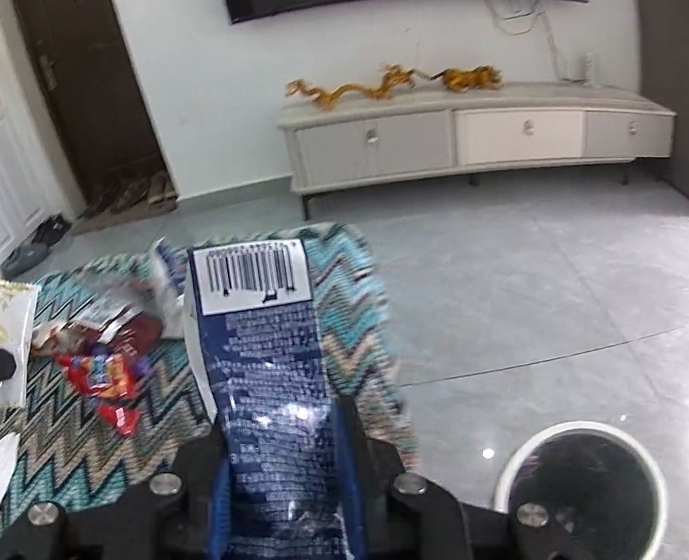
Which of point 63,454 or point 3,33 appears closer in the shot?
point 63,454

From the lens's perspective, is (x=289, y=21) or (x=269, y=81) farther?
(x=269, y=81)

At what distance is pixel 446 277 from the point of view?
47.17 inches

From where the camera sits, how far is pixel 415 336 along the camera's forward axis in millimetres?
1024

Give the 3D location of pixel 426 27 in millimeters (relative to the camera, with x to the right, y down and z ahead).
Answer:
(366, -1026, 1423)

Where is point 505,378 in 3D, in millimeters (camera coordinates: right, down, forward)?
(373, 217, 870)

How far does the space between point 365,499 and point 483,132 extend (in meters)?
1.583

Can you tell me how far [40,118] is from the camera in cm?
191.8

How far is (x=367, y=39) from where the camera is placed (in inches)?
56.76

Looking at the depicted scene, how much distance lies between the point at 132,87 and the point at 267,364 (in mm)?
2525

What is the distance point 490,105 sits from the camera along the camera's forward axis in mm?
1376

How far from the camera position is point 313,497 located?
9.9 cm

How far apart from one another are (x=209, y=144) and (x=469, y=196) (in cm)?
113.7

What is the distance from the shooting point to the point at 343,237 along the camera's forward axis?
1.707 ft

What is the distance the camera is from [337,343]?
0.371m

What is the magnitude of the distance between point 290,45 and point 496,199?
1022 mm

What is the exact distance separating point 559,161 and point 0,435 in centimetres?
187.8

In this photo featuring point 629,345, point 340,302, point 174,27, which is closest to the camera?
point 340,302

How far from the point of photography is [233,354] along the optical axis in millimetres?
114

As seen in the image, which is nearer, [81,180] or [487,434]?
[487,434]

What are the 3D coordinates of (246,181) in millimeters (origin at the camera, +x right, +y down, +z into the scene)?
(-441, -457, 1809)

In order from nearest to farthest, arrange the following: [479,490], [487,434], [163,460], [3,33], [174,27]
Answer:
1. [163,460]
2. [479,490]
3. [487,434]
4. [174,27]
5. [3,33]

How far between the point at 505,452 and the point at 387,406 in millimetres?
555
